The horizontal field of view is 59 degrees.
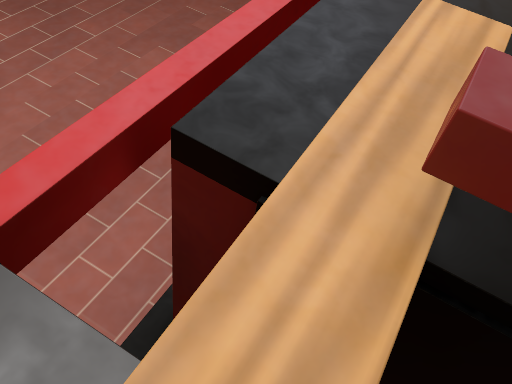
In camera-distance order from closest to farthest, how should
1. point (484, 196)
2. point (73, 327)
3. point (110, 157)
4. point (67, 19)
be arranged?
point (484, 196) → point (73, 327) → point (110, 157) → point (67, 19)

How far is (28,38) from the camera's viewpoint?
1.995 m

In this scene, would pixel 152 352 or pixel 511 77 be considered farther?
pixel 511 77

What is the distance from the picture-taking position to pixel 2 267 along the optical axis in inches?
14.53

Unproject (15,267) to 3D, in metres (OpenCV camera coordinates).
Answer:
(-0.283, 0.089, 0.527)

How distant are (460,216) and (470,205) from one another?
24 mm

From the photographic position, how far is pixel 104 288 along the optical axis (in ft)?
4.190

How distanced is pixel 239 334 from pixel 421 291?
0.226 metres

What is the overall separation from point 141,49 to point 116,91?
326 millimetres

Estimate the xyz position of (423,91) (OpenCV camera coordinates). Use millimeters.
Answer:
(198, -119, 531)

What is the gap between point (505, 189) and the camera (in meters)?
0.309

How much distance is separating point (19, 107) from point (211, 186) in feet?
4.843

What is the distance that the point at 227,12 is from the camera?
2380 mm

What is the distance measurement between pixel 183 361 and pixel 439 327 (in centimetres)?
29.9

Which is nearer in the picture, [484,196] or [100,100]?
[484,196]

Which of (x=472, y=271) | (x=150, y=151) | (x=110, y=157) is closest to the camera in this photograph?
(x=472, y=271)

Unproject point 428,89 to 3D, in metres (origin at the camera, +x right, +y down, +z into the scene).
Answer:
(0.206, -0.122, 0.535)

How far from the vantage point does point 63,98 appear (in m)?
1.771

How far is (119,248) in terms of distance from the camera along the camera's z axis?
1368 mm

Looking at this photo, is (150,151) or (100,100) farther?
(100,100)

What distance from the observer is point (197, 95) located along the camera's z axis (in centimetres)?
72.8

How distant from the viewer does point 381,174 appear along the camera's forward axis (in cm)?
42.9

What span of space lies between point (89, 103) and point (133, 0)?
0.852 metres
